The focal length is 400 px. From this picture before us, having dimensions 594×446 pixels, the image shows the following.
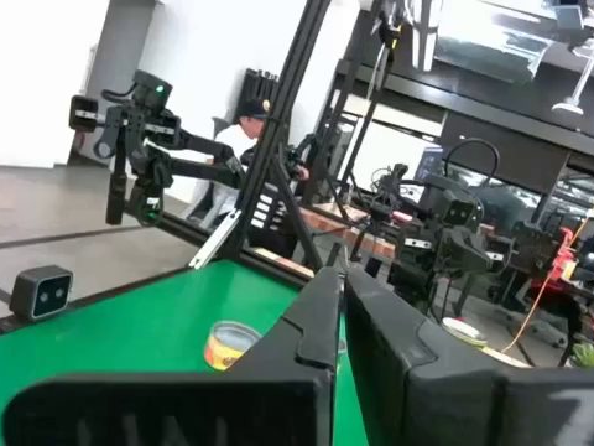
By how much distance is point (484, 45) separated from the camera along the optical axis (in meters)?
4.243

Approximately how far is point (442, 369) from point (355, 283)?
3.8cm

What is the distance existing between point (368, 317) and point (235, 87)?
15.358 ft

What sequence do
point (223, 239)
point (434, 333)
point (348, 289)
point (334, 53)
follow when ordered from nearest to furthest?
point (434, 333), point (348, 289), point (223, 239), point (334, 53)

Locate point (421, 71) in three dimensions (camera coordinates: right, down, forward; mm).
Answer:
(1378, -1674, 4376)

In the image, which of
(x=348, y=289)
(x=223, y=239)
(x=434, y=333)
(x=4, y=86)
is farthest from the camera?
(x=4, y=86)

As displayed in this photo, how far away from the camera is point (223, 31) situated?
14.343ft

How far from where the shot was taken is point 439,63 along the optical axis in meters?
4.365

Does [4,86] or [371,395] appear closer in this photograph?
[371,395]

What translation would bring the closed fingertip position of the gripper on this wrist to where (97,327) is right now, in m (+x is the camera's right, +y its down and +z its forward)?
(-0.272, 0.116, 0.417)

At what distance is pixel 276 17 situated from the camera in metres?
4.339

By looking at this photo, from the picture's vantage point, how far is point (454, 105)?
14.264 ft

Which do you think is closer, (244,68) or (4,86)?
(4,86)

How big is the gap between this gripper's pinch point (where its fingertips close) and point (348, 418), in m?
0.397

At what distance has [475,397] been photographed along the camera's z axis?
40mm

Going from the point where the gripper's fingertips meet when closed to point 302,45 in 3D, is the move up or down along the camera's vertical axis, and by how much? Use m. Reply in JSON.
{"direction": "up", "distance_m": 0.395}

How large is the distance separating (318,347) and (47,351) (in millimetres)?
491

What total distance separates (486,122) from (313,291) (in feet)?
15.864

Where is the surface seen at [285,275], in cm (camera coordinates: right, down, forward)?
(-2.7, 12.8, 98.2)

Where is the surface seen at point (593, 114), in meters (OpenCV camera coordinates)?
(3.158, -1.153, 4.114)

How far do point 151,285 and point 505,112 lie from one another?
4573 millimetres

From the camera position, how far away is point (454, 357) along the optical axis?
61 millimetres

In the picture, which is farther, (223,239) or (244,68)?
(244,68)

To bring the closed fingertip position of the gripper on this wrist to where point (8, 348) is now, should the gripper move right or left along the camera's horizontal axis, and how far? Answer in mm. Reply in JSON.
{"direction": "left", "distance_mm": 321}

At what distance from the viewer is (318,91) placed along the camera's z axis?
4.228 meters

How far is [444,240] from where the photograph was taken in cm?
57.7

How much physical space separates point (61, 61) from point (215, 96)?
1.465 meters
